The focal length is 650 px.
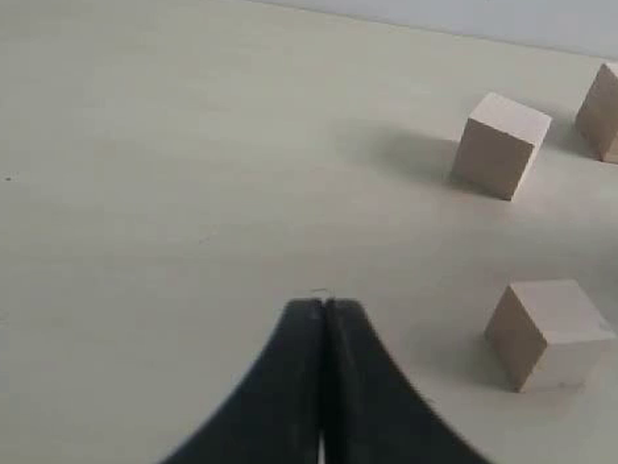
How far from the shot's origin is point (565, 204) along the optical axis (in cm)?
46.2

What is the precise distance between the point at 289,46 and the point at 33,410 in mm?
397

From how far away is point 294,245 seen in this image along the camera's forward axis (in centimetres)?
38.6

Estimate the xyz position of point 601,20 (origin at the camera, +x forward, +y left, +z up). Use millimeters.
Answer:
(654, -303, 219)

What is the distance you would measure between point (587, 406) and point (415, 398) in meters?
0.284

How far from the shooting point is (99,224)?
37.5 cm

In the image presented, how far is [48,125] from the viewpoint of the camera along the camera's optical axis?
436 millimetres

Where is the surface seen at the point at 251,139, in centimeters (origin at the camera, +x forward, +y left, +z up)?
(46.2, 4.2, 6.7)

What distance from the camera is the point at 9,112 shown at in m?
0.441

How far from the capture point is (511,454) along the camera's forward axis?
0.307 m

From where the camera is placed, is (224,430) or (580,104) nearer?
(224,430)

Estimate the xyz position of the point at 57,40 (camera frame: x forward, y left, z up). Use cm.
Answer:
(52.4, 20.5, 15.6)

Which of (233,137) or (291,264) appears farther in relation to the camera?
(233,137)

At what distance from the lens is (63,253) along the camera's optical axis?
355 millimetres

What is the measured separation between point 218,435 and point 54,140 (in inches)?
15.43

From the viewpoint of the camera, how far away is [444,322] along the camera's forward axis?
360 mm

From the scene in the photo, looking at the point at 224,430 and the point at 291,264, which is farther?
the point at 291,264

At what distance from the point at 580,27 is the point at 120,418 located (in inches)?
23.41

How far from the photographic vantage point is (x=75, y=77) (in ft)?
1.599

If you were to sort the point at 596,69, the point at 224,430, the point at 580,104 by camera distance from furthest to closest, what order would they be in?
the point at 596,69 > the point at 580,104 > the point at 224,430

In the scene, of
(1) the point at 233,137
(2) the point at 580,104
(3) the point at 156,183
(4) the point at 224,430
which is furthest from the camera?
(2) the point at 580,104

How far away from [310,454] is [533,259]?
0.365 metres

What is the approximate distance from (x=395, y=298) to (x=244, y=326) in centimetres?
8.7
